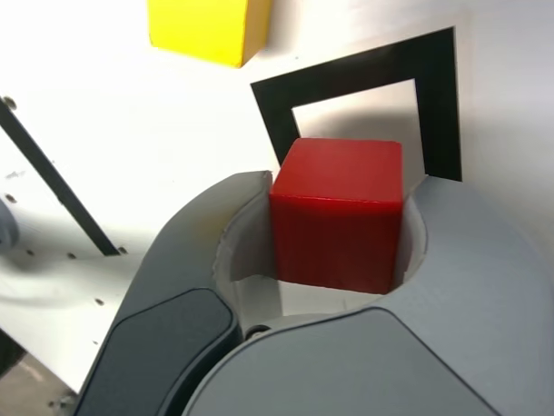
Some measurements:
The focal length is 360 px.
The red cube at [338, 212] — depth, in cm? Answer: About 10.4 cm
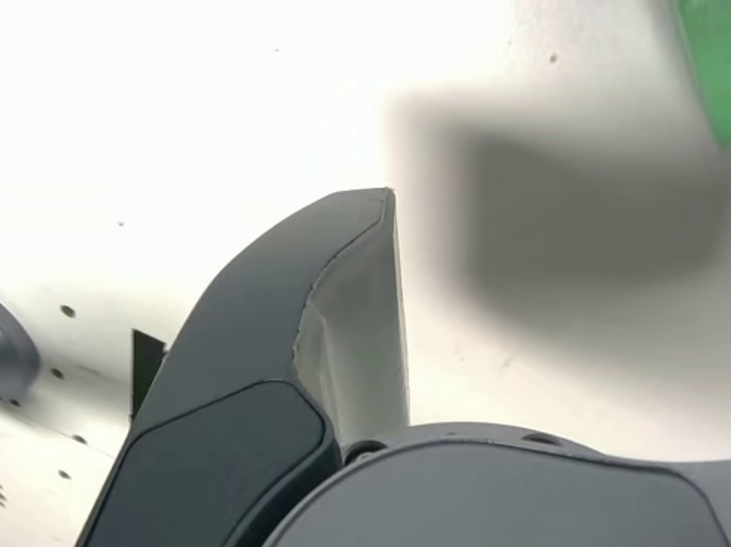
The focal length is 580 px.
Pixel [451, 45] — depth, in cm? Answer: About 18.4 cm
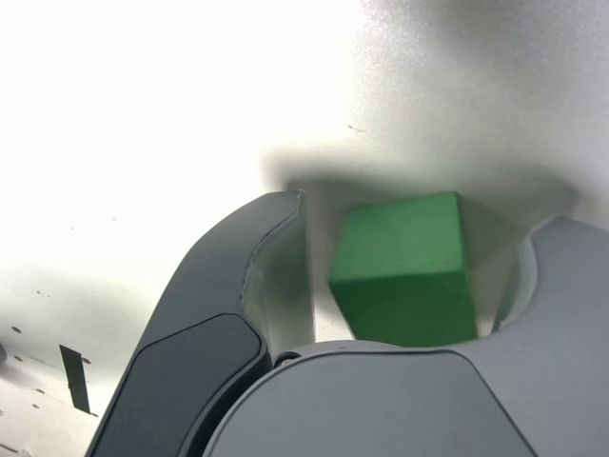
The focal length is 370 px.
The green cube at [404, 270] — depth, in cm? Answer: About 10.7 cm
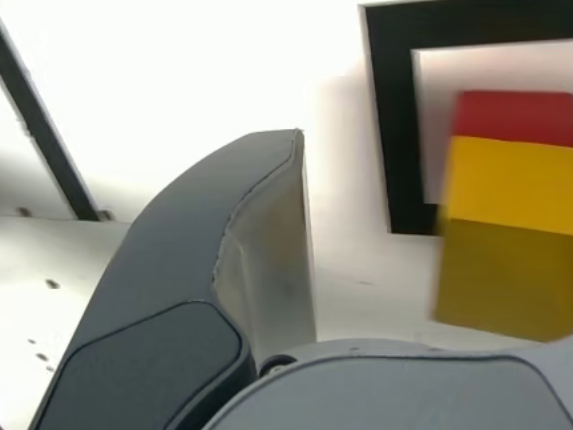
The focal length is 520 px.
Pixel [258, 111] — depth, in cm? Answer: About 22.4 cm
